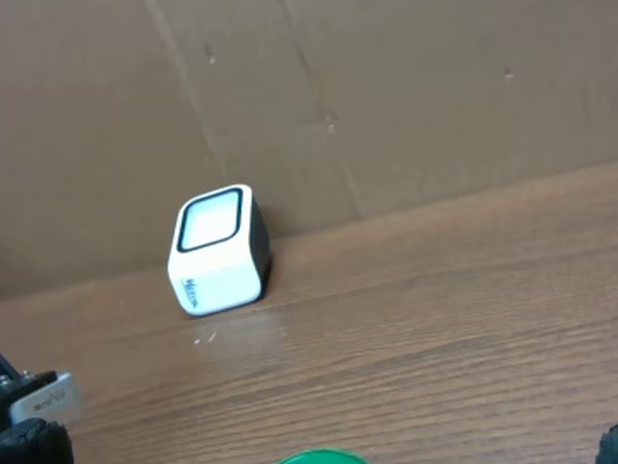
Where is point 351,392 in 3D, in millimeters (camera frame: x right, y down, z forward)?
(30, 113, 384)

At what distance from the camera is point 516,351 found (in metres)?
0.36

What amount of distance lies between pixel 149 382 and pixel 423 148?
0.36m

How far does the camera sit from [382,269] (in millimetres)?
522

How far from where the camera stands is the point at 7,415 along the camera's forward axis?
29.0 cm

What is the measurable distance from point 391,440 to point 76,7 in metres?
0.56

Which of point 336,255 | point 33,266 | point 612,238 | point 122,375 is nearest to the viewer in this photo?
point 612,238

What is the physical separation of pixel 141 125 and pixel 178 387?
33.6cm

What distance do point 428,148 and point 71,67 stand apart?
0.42 meters

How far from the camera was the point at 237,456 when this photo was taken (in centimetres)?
37.0

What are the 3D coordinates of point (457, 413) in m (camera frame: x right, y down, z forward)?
(0.091, 0.111, 0.332)

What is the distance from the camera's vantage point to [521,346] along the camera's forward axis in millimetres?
364

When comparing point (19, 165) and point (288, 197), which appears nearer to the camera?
point (288, 197)

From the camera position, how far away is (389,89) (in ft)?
1.88

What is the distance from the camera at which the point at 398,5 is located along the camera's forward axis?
536mm

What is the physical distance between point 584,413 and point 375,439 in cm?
12.2

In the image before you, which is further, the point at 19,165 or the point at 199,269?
the point at 19,165

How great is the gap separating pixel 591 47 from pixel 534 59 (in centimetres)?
5.0

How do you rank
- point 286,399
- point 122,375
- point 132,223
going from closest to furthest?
point 286,399
point 122,375
point 132,223

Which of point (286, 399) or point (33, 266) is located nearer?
point (286, 399)

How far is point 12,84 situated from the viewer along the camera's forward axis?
690mm

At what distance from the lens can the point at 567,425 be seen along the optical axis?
0.971 ft

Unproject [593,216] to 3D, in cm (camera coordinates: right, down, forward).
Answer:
(24.8, -1.3, 47.2)
